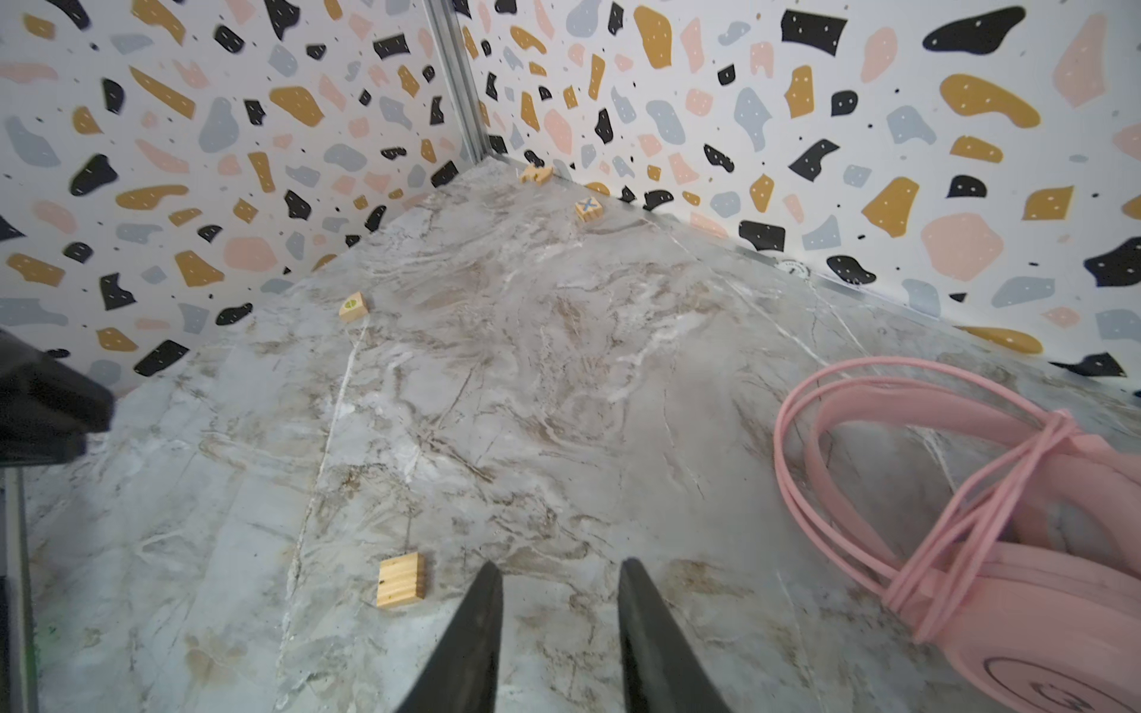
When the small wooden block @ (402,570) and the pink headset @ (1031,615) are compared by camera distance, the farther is the small wooden block.
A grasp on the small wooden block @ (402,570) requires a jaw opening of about 3.5 centimetres.
